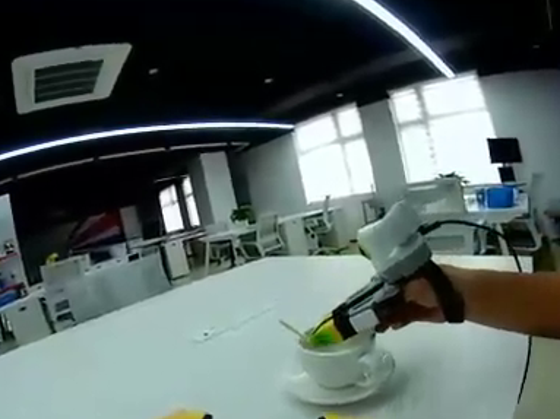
Question: How far apart are the spot at pixel x=439, y=393 and the spot at pixel x=81, y=47 in real space, point to point (feet)? Leave out the unit.
Answer: 8

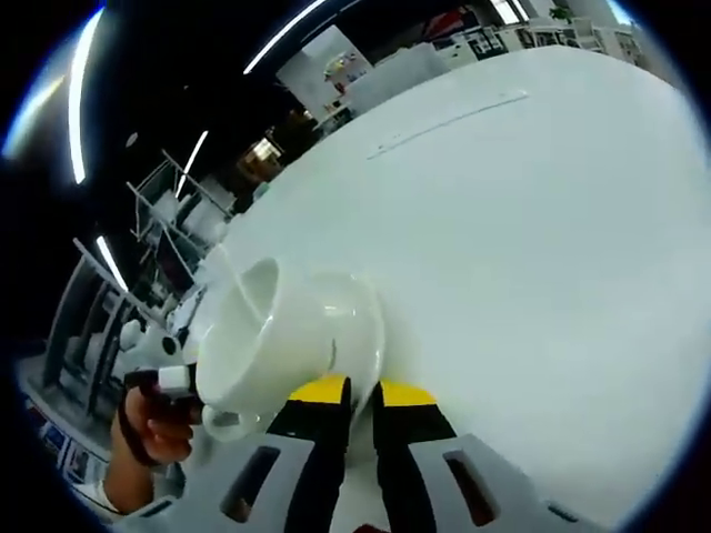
Question: How far apart are the spot at pixel x=319, y=154 and the spot at pixel x=254, y=169 in real space, point to point (feet)? Leave out the unit.
Answer: 15

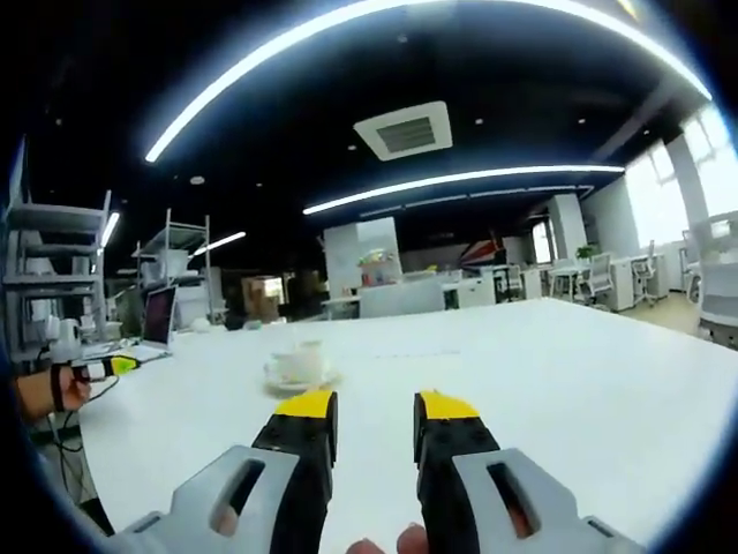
Question: How far apart are the spot at pixel x=430, y=171 and the spot at pixel x=227, y=114 in real space, point to point (feet)? Leave out the unit.
Answer: 10

